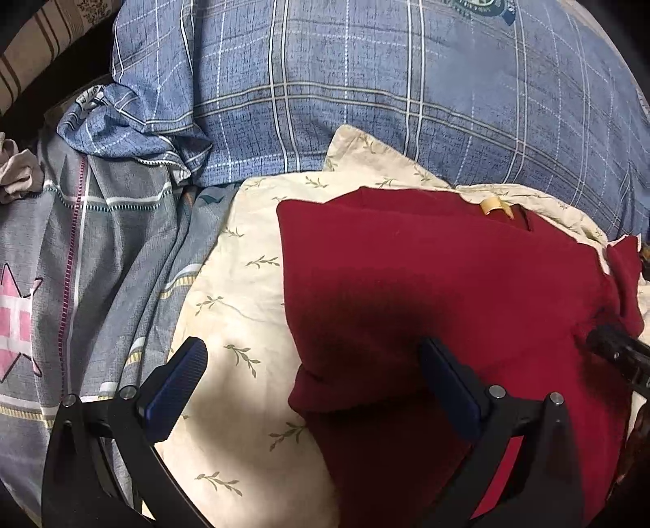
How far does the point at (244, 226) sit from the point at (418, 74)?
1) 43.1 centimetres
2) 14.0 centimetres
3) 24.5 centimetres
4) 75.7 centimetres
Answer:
3)
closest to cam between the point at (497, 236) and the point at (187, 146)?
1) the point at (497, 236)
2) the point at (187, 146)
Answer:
1)
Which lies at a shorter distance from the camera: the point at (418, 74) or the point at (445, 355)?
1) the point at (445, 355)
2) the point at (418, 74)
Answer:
1)
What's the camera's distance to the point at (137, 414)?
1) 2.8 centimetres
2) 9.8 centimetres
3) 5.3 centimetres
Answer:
3)
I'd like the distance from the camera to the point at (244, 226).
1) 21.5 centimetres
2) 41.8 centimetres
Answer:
1)
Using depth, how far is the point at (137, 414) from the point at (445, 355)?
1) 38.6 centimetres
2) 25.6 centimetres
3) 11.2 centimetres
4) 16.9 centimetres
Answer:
3)
